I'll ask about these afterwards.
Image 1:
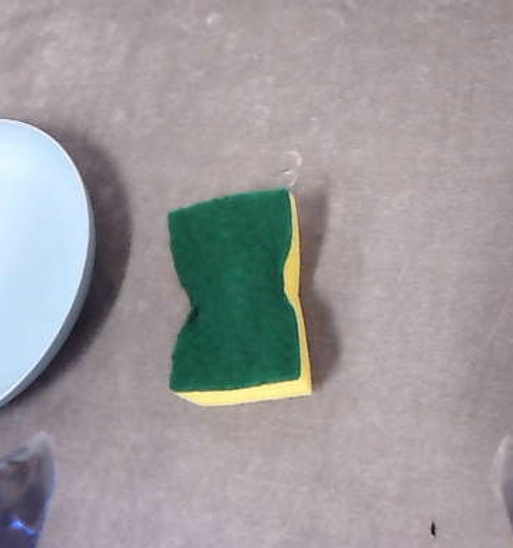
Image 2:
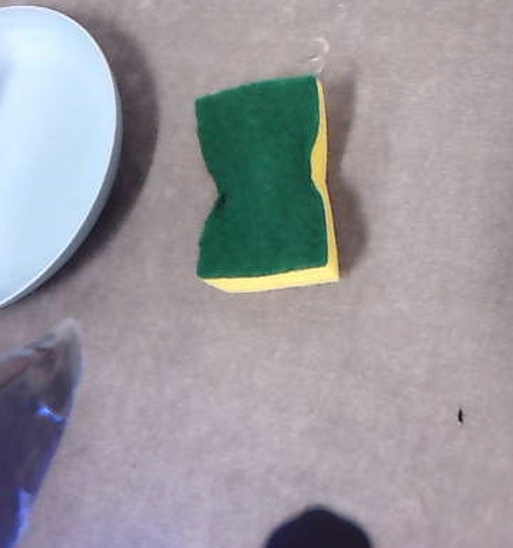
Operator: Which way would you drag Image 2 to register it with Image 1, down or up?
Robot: Down
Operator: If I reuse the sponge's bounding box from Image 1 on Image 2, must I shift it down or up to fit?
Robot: Up
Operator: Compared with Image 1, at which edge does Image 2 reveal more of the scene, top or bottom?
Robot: Bottom
